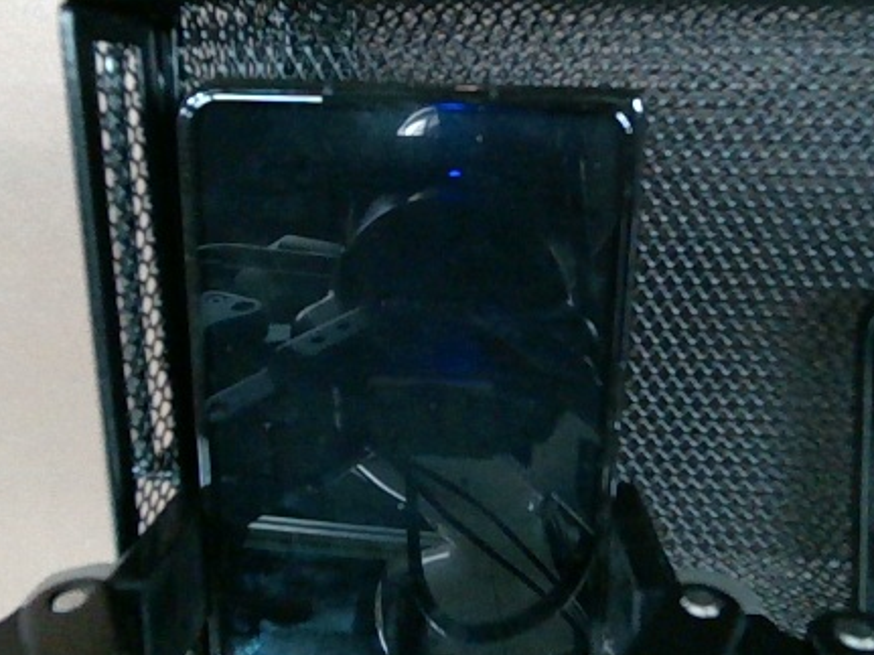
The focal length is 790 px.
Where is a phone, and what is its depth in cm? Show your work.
Location: (410, 254)
Edge pixels: (195, 394), (618, 401)
Span in pixels = √((618 − 195)² + (401 − 394)²) = 423 px
Actual span ≈ 7.7 cm
Distance from the camera = focal length × actual span / span in pixels = 790 × 7.7 / 423 = 14.4 cm
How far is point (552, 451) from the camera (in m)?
0.142
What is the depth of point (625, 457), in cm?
27.4
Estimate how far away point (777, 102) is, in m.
0.252
